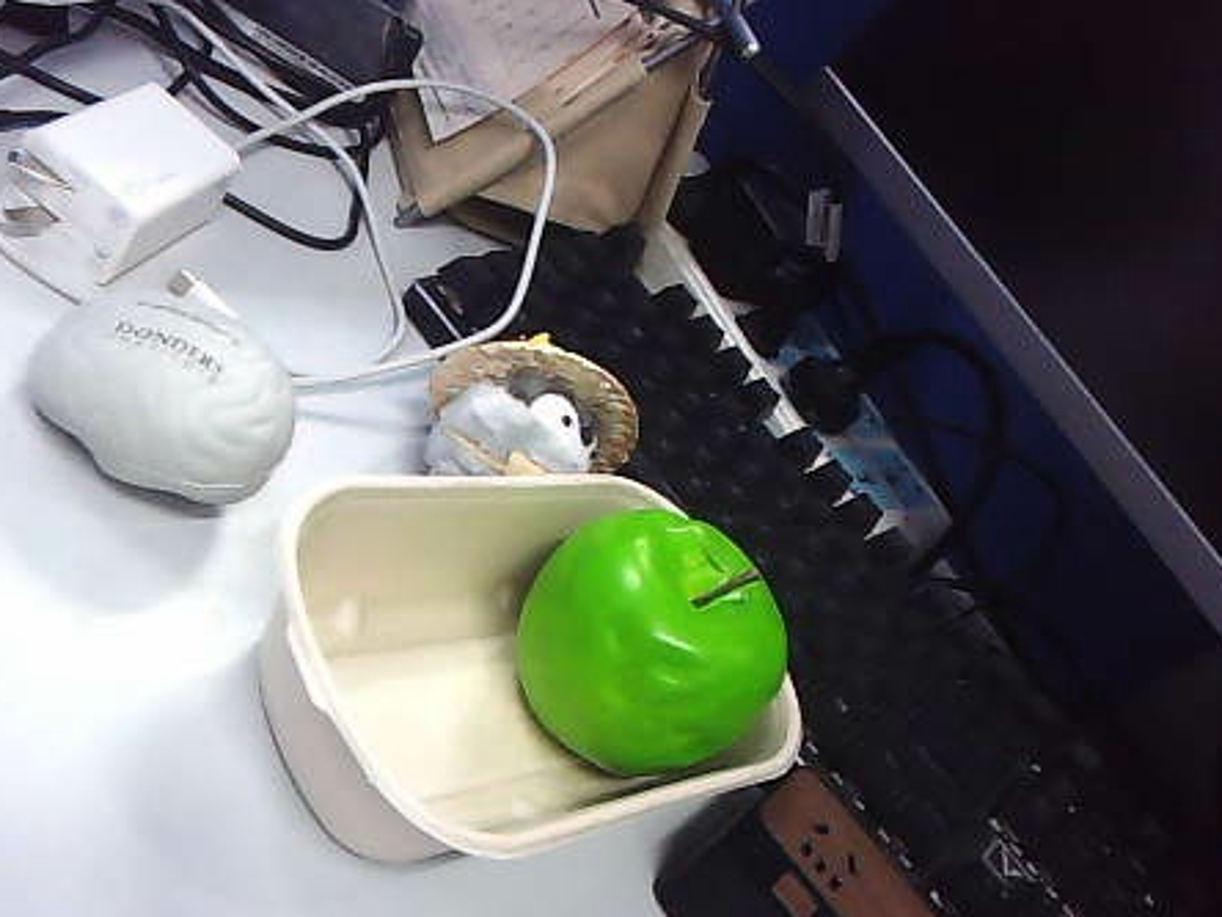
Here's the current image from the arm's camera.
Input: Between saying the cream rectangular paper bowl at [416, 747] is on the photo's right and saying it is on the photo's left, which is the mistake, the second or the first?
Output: the first
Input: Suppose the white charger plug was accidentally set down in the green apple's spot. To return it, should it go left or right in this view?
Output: left
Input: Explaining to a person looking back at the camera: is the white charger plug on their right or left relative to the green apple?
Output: right
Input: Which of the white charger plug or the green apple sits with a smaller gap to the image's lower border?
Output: the green apple
